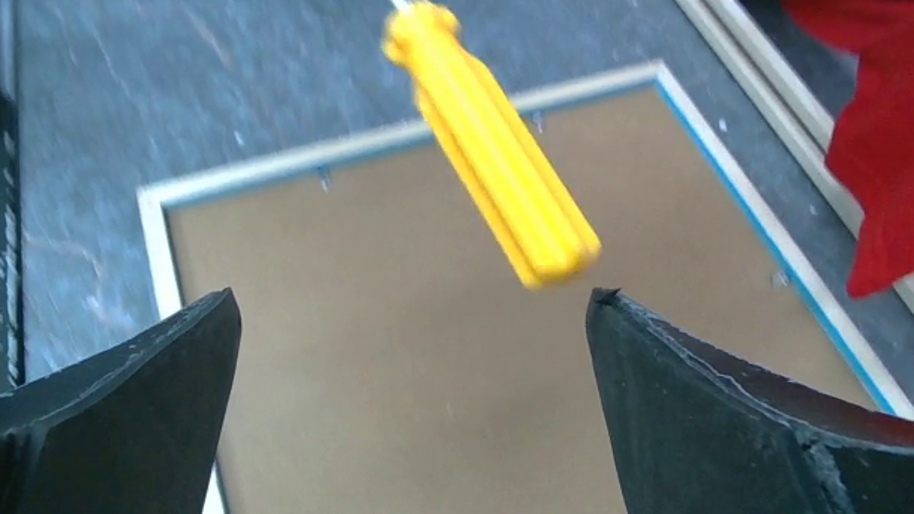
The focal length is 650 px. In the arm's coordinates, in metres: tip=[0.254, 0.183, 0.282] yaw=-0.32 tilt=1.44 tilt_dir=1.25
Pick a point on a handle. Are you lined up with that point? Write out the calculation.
Handle: pixel (492, 146)
Going straight down, the gripper lands at: (386, 498)
Gap right in the image ≈ 0.015 m
Gap up in the image ≈ 0.020 m
Image right, in the arm's axes = (cos(yaw), sin(yaw)) = (cos(-0.32), sin(-0.32)) = (0.949, -0.315)
Image up, in the arm's axes = (-sin(yaw), cos(yaw)) = (0.315, 0.949)
Move = gap right × image right + gap up × image up = 0.015 × (0.949, -0.315) + 0.020 × (0.315, 0.949) = (0.021, 0.014) m
Goal = tip + move = (0.254, 0.183) + (0.021, 0.014) = (0.275, 0.197) m
Distance to move = √(0.021² + 0.014²) = 0.025 m
Lined up (within 0.02 m)? 0.025 ≥ 0.02, so no
